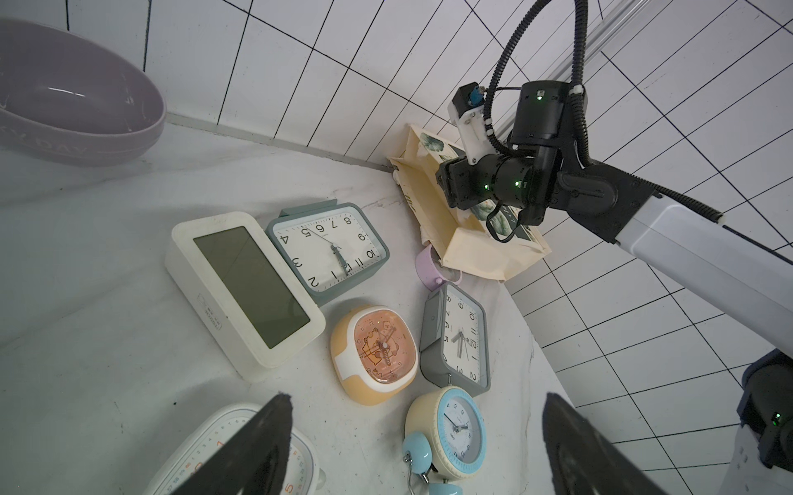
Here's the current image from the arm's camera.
### Suppose a camera move to centre the white square clock located at 257,310 is too large. Which side of centre will the white square clock located at 257,310 end up on, left or right?
right

### To make 'the white square clock located at 257,310 is ___ the camera than the grey square analogue alarm clock located at 455,361' true, which would you put in the blank, closer to or farther from?
closer to

### If a finger tracing straight across the picture must touch the grey square analogue alarm clock located at 455,361 before the white square clock located at 257,310, does it start from the left or right?
right

### Taking the gripper as zero, is the grey square analogue alarm clock located at 455,361's sideways error toward the camera's left or right?
right

### Would `dist(the grey square analogue alarm clock located at 455,361) > dist(the white square clock located at 257,310)` evaluate to true, with dist measured from the camera?
yes

